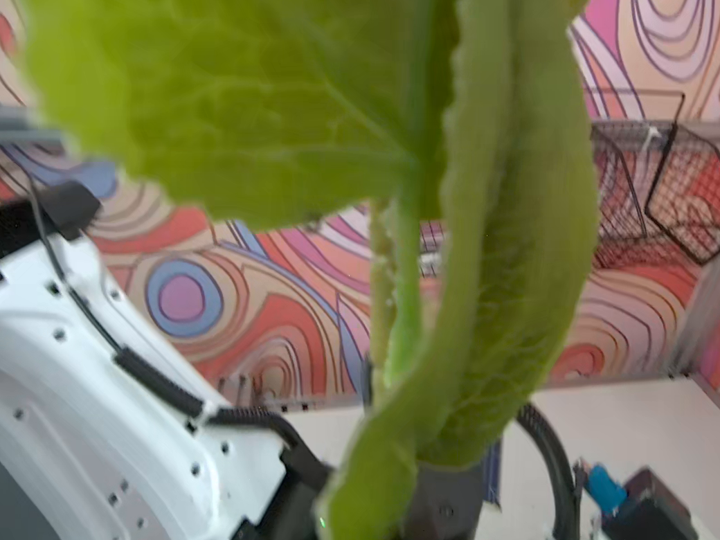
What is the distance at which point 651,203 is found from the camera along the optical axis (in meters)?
0.616

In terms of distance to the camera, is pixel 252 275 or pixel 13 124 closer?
pixel 13 124

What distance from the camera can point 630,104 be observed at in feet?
1.817

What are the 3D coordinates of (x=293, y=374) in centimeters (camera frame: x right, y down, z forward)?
(-10.0, 14.8, 74.1)

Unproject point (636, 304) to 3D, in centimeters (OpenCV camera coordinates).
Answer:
(45.7, 5.3, 74.5)

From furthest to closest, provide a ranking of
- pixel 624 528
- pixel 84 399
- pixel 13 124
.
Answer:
pixel 13 124 > pixel 84 399 > pixel 624 528

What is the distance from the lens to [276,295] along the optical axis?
2.174 feet

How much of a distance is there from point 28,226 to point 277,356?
48.3 centimetres

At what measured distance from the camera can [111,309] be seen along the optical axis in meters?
0.263

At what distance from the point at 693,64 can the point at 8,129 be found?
0.793 meters

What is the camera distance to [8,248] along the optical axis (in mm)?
256

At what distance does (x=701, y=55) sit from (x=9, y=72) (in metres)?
0.793

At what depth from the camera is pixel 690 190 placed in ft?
2.036

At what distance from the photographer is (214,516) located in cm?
25.2

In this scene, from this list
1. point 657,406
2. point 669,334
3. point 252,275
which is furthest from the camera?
point 669,334

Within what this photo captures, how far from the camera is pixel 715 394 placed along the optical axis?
74.5cm

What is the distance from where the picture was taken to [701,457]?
0.634 meters

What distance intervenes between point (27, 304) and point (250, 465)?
5.37 inches

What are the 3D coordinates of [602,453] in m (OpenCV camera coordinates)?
(0.333, 0.233, 0.635)

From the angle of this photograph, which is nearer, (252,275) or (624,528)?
(624,528)

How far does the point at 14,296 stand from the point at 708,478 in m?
0.771

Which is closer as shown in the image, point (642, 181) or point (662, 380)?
point (642, 181)

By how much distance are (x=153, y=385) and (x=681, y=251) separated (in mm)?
743
